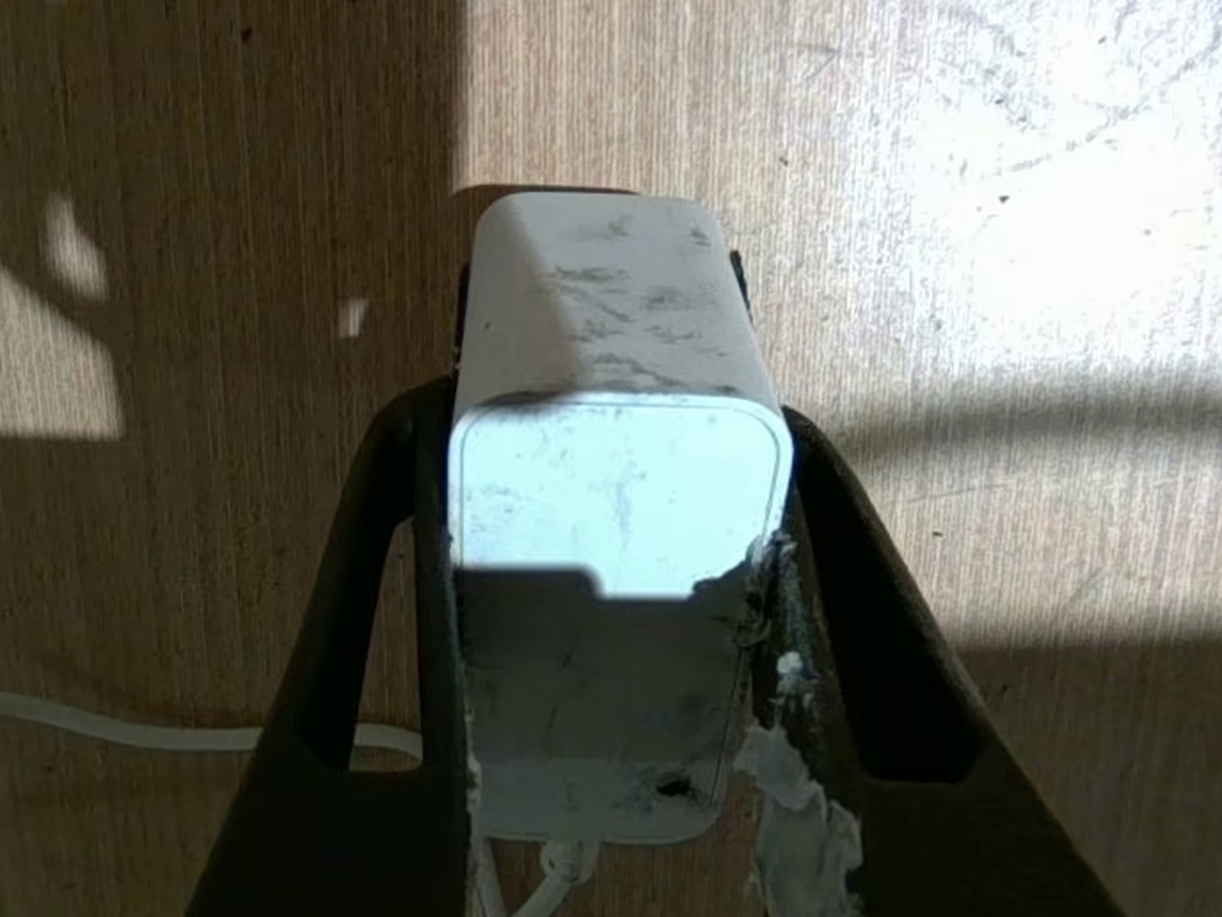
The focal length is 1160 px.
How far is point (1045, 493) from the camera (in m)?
0.169
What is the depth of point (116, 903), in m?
0.195
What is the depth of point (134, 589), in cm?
17.7
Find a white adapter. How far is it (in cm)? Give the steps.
Position in the image: (622, 441)
Edges: (448, 512), (778, 523)
Size in pixels = √((778 − 448)² + (523 − 512)²) = 330 px
Actual size ≈ 2.9 cm
Depth = focal length × actual size / size in pixels = 1160 × 2.9 / 330 = 10.2 cm
